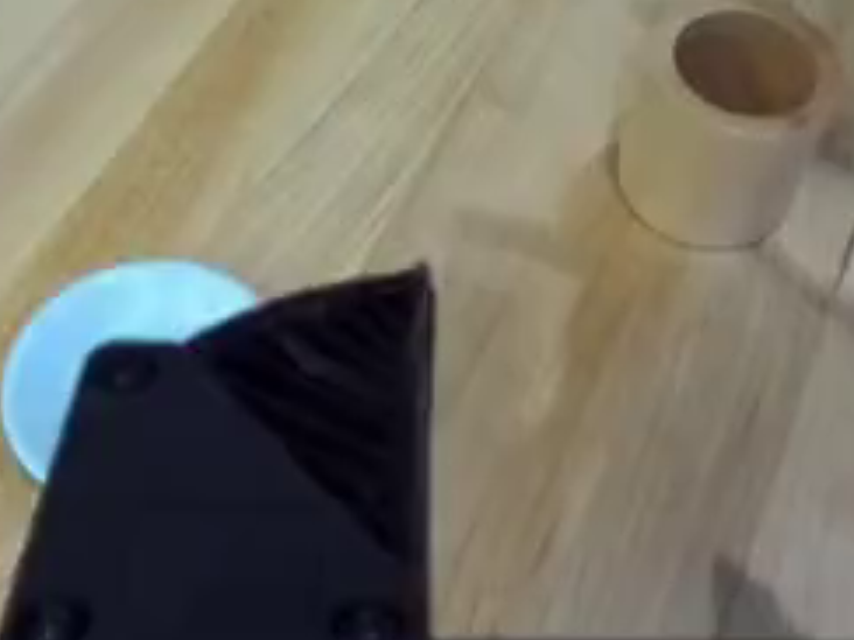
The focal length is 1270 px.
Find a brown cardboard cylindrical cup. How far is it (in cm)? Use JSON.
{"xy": [687, 134], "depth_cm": 37.5}
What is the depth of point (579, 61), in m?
0.456
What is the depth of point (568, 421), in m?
0.371
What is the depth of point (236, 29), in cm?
45.6
